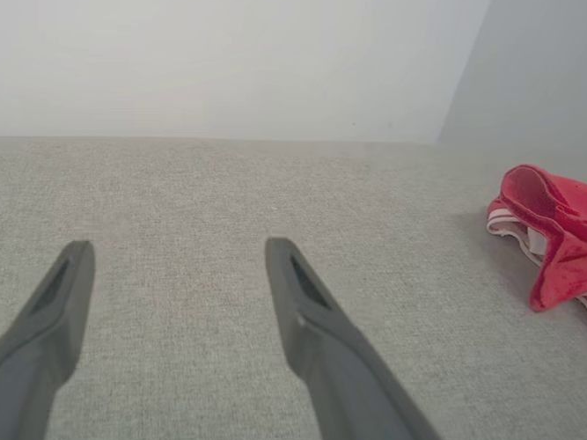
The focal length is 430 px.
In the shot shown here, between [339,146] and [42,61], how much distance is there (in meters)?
0.43

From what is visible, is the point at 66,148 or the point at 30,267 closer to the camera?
the point at 30,267

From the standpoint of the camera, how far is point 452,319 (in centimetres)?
29.8

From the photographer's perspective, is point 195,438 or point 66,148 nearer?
point 195,438

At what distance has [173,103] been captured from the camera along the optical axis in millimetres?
640

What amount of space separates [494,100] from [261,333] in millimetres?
739

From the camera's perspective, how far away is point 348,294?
29.4 cm

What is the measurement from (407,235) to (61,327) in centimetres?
31.4

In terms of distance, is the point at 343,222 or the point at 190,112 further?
the point at 190,112

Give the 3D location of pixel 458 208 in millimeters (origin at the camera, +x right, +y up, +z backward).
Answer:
(139, 12, -416)

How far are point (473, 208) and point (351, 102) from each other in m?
0.38

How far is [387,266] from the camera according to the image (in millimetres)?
325

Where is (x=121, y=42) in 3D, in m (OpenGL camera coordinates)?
(-0.239, 0.253, -0.562)

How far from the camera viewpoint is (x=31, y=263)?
0.25 m

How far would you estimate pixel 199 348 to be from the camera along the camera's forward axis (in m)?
0.24

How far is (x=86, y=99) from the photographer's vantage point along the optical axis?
589mm

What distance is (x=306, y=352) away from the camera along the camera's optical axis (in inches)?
3.23

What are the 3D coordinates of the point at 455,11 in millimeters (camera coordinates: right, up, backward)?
(248, 324, -712)

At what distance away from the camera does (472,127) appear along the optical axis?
853 millimetres

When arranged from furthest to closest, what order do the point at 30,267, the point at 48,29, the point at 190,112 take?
the point at 190,112
the point at 48,29
the point at 30,267

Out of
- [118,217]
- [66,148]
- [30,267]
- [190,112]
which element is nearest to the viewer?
[30,267]

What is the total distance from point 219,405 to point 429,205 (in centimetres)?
26.6

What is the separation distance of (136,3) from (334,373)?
23.86 inches
